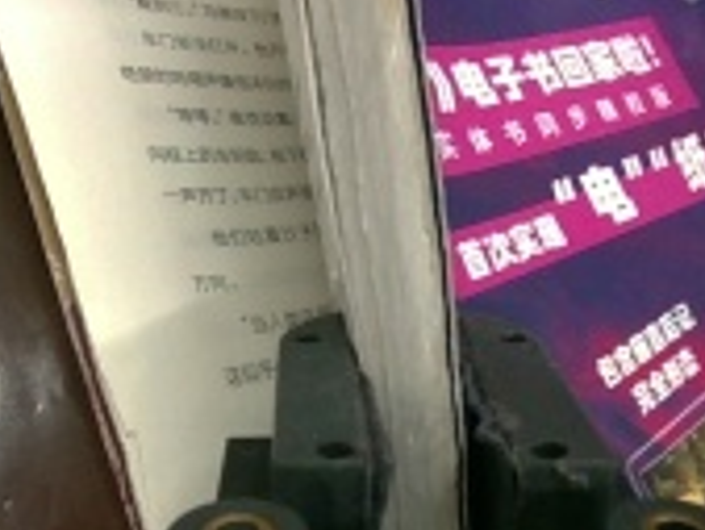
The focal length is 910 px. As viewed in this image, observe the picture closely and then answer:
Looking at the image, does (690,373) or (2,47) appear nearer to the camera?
(2,47)

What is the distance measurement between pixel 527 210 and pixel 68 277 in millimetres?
78

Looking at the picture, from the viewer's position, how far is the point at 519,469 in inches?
2.95

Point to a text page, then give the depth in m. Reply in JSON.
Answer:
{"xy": [156, 139], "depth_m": 0.136}

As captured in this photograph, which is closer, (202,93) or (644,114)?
(202,93)

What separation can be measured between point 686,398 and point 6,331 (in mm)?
110

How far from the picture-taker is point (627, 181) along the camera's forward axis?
0.573 ft

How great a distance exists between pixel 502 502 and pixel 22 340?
6.4 cm

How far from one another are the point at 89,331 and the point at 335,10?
52 mm

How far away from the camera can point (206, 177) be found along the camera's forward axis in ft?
0.45

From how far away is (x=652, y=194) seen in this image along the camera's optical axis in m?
0.18

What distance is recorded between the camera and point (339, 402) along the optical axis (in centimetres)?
8.8

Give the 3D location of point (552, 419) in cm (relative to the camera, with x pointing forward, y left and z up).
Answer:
(8.3, -1.8, -1.4)

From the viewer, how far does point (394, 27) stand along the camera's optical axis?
0.288 feet

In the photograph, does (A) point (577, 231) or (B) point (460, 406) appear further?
(A) point (577, 231)

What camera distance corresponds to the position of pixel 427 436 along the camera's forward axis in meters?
0.09

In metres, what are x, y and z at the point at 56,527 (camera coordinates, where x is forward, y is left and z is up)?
(0.102, 0.034, -0.031)

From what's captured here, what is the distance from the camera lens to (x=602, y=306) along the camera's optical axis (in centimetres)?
15.5
